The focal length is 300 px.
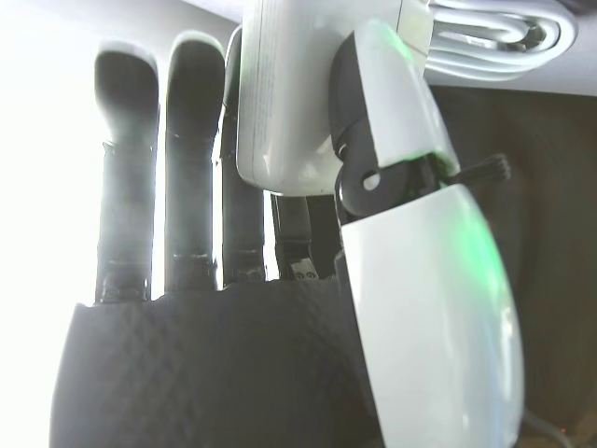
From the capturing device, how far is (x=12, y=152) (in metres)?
0.272

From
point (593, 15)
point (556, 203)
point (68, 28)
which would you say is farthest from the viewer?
point (556, 203)

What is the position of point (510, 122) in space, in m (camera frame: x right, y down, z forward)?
(0.390, -0.205, 0.535)

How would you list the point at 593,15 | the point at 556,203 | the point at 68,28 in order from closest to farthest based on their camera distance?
the point at 593,15 < the point at 68,28 < the point at 556,203

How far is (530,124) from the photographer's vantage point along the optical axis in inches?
20.53

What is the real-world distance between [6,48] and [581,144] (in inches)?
31.39

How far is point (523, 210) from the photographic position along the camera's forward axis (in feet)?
1.818

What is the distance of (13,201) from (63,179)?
4.8 cm

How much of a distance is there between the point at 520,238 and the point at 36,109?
0.755 metres

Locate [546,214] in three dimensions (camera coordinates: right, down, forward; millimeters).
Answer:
(460, -35, 539)

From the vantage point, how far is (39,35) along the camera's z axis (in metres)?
0.265

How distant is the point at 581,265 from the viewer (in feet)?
1.709

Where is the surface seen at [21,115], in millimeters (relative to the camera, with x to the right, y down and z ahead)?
(-270, -113, 272)

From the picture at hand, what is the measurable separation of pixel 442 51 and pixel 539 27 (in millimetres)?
63

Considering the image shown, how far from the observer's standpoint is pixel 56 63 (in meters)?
0.278

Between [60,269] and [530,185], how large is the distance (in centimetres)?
74.2

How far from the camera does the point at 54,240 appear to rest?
0.988 ft

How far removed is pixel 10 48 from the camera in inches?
10.08

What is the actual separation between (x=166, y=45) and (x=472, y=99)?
53.0 centimetres

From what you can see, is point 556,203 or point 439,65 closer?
point 439,65

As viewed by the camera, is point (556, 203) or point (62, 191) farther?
point (556, 203)

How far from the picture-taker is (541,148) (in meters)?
0.524
